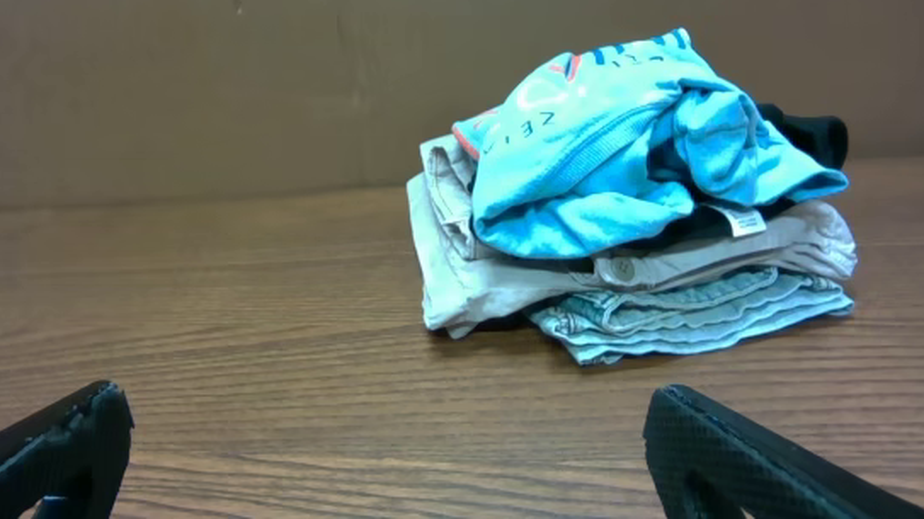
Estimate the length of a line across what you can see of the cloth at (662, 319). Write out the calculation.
Physical span ≈ 19.3 cm
Edge pixels: (550, 336), (843, 293)
Apparent span = sqrt((843 - 550)^2 + (336 - 293)^2) = 296 px
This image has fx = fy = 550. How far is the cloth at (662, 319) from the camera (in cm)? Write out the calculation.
Distance from the camera = focal length * physical span / apparent span = 550 * 19.3 / 296 = 35.9 cm
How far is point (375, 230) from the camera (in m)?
0.555
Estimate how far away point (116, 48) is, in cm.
59.1
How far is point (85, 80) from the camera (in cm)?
61.6
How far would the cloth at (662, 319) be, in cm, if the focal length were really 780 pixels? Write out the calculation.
Distance from the camera = focal length * physical span / apparent span = 780 * 19.3 / 296 = 50.9 cm
